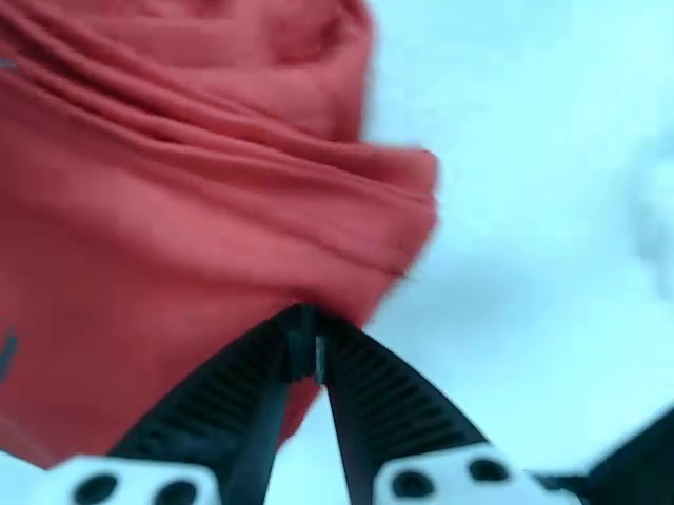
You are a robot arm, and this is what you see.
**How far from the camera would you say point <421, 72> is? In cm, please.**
12.0

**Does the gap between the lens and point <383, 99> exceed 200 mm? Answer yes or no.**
no

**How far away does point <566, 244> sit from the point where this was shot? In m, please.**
0.148

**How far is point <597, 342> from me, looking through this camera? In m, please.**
0.168

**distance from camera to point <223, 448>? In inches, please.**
3.3

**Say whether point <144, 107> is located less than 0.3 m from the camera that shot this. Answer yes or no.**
yes

